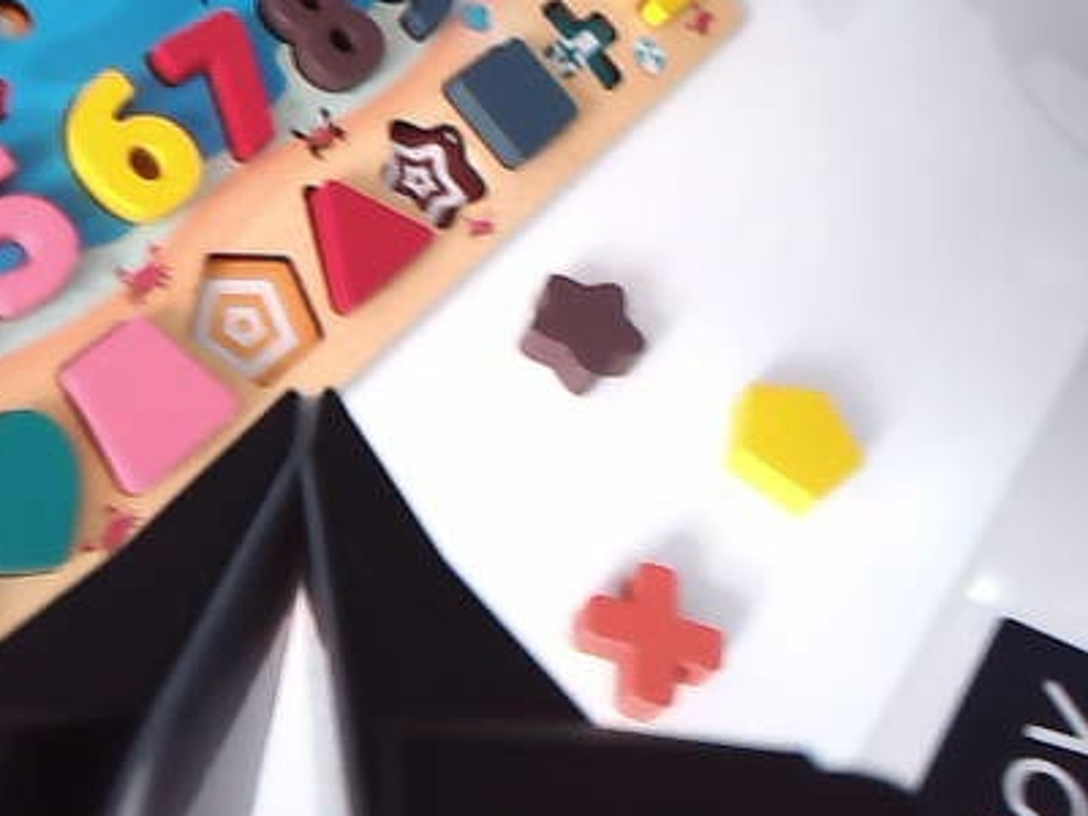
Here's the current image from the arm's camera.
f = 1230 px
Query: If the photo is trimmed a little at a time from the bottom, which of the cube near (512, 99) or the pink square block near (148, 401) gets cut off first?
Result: the pink square block
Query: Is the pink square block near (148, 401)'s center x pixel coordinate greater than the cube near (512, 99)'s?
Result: no
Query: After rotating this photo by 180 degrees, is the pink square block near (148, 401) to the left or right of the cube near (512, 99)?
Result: right
